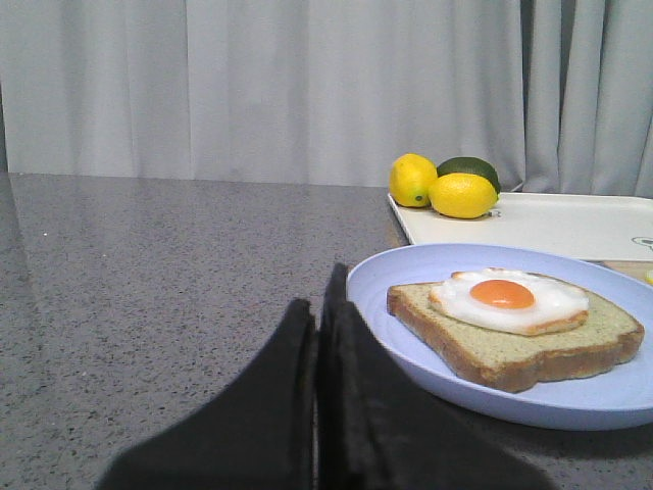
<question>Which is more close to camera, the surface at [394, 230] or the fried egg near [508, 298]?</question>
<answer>The fried egg near [508, 298].</answer>
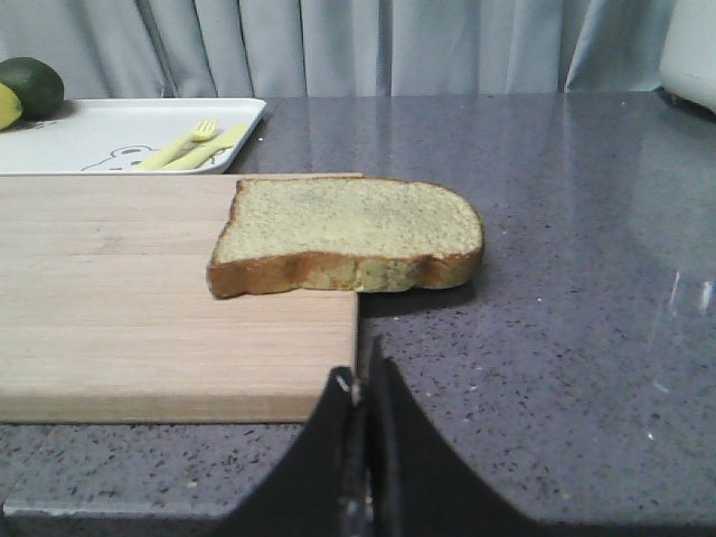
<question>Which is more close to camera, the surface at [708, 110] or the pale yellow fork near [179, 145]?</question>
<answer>The pale yellow fork near [179, 145].</answer>
